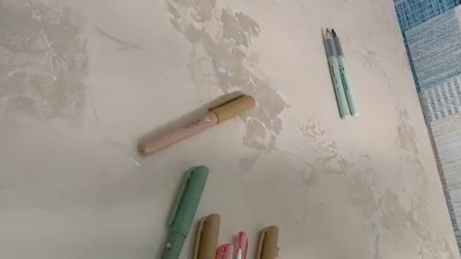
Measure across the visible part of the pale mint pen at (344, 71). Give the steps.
Actual size ~ 11.9 cm
Edge pixels: (334, 30), (355, 115)
Size in the image = sqrt((355 - 334)**2 + (115 - 30)**2) = 88 px
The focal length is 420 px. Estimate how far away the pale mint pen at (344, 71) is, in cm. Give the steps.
Distance = focal length * actual size / size in the image = 420 * 11.9 / 88 = 56.8 cm
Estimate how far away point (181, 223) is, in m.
0.31
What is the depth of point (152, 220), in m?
0.31
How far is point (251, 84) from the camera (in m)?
0.44
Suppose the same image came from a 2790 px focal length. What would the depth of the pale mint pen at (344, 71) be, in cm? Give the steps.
Distance = focal length * actual size / size in the image = 2790 * 11.9 / 88 = 377.3 cm
